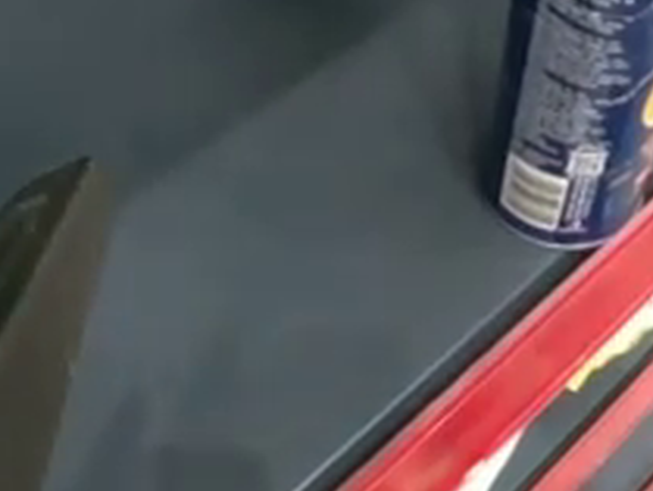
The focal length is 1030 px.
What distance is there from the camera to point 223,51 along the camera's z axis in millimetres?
458

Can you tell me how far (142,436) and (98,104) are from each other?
0.496 ft

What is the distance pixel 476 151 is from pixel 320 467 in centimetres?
15.2

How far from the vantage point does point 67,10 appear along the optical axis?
1.539 feet

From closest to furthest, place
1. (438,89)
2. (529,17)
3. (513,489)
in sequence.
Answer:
(529,17)
(438,89)
(513,489)

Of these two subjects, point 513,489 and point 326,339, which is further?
point 513,489

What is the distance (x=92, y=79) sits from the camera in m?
0.45

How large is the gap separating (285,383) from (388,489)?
0.05 m

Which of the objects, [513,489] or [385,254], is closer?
[385,254]

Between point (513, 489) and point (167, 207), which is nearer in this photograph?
point (167, 207)

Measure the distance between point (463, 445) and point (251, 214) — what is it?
0.409 feet

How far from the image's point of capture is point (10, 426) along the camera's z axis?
95mm

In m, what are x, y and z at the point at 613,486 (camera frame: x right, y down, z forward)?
(0.353, 0.296, 1.221)

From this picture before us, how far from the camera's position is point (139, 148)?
1.415ft

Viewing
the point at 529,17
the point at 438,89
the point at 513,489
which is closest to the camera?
the point at 529,17

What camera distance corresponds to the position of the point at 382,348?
1.258ft

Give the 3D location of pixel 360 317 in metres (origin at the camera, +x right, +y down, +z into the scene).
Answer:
(0.014, 0.028, 0.390)

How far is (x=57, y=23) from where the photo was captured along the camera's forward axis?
46.6 cm

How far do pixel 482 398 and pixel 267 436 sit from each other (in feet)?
0.28

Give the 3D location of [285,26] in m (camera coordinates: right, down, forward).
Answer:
(-0.017, -0.098, 0.465)

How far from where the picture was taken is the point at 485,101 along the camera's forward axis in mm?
443

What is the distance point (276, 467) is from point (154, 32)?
0.21m

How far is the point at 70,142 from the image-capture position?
43.4cm
